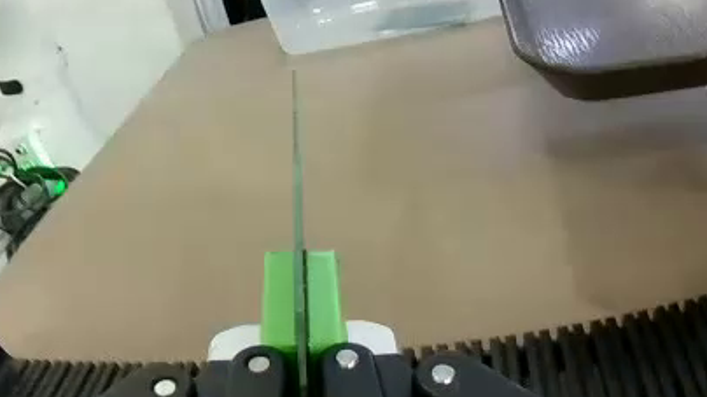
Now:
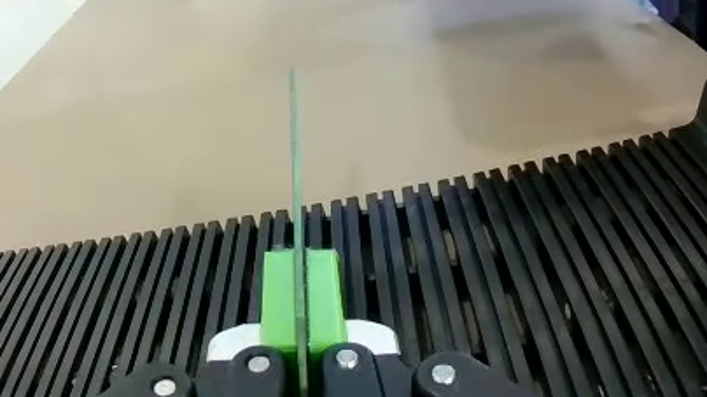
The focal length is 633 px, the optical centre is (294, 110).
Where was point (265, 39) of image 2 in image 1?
[359, 130]
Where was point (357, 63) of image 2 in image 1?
[450, 172]
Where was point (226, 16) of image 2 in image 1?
[320, 95]
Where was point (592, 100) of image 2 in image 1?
[674, 239]
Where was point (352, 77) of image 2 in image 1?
[445, 190]
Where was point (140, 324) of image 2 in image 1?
out of view
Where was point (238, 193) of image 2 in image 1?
hidden
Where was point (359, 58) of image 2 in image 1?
[452, 166]
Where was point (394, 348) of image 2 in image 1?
on the gripper
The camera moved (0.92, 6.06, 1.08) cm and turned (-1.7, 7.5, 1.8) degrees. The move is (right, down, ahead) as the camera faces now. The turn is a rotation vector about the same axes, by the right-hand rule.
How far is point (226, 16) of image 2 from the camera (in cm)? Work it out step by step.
Match in image 1: (320, 95)
Lens distortion: small
Corrected for the turn = (320, 95) rotated by (1.7, -7.5, -1.8) degrees = (236, 77)
Parallax in y = 77 − 16 = 61 px
Pixels from centre = 77 − 110 = -33 px
Depth = (focal length × move down − pixels from centre × move ahead) / parallax = (633 × 6.06 − (-33) × 1.08) / 61 = (3835.98 − (-35.64)) / 61 = 3871.62 / 61 = 63.5 cm
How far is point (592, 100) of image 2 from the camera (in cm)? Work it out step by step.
Match in image 1: (674, 239)
Lens distortion: too large to triangulate
Depth ≈ 31.4 cm
